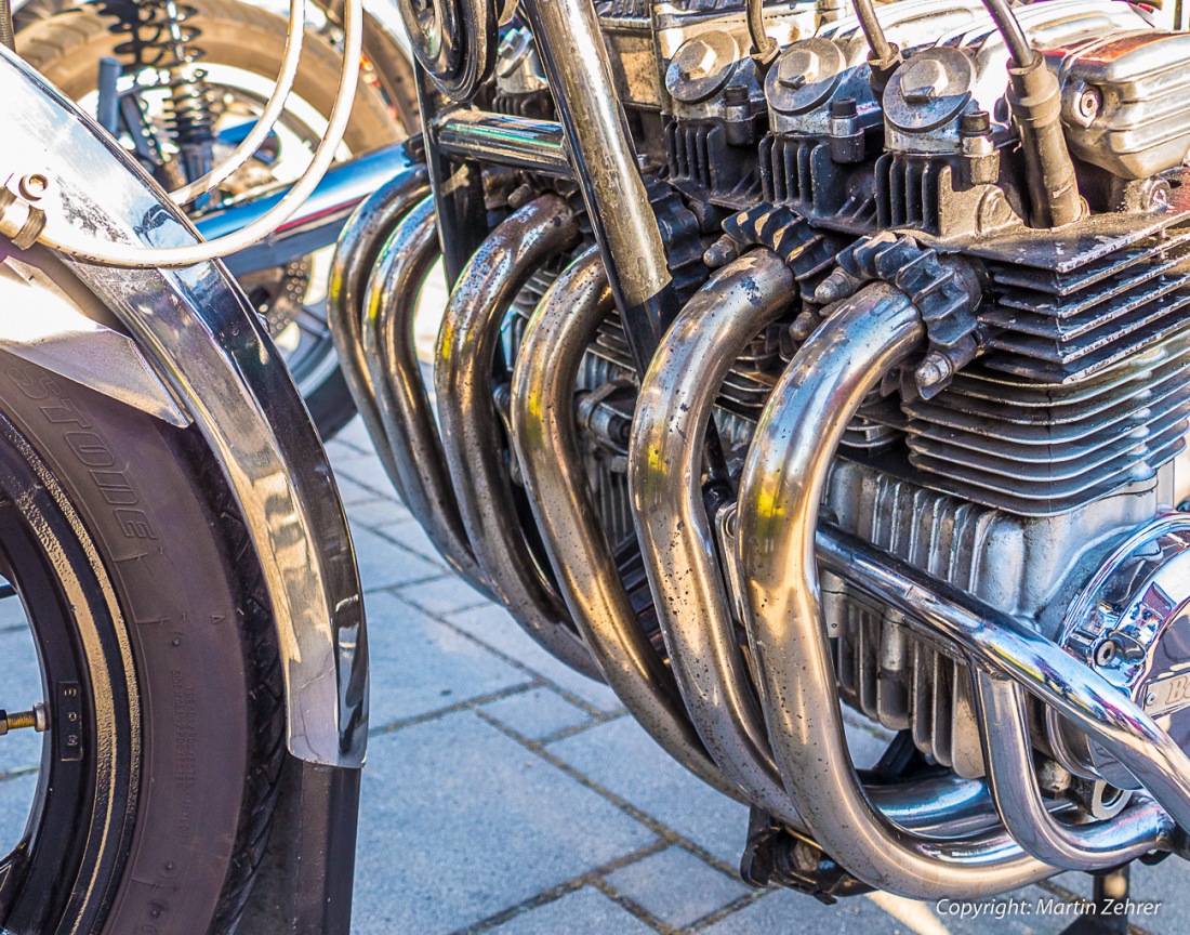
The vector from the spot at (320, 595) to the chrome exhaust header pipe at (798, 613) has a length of thirty-five centimetres.
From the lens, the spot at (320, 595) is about one hundred forty-four centimetres away.
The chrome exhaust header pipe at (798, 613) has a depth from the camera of one hundred thirty-seven centimetres.
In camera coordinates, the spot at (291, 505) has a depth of one hundred forty-three centimetres.
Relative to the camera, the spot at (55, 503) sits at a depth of one hundred thirty-nine centimetres.
